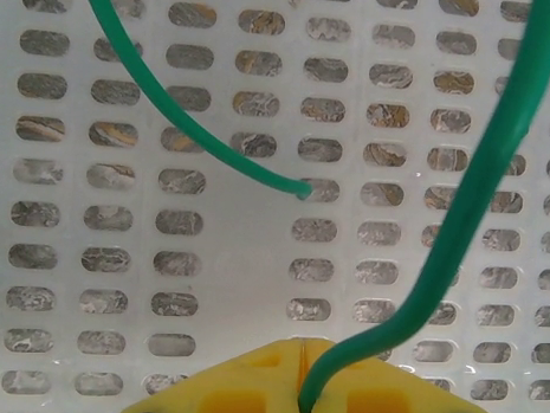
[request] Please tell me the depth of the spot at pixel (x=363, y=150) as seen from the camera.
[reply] I'd say 0.110m.
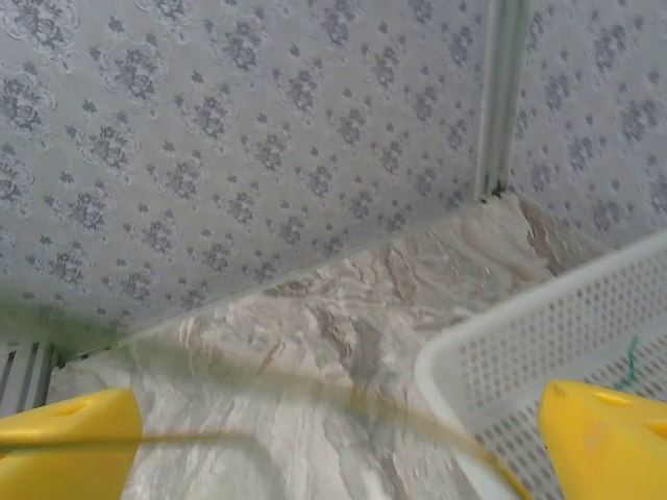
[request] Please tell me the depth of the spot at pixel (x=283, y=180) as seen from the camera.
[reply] I'd say 0.559m.
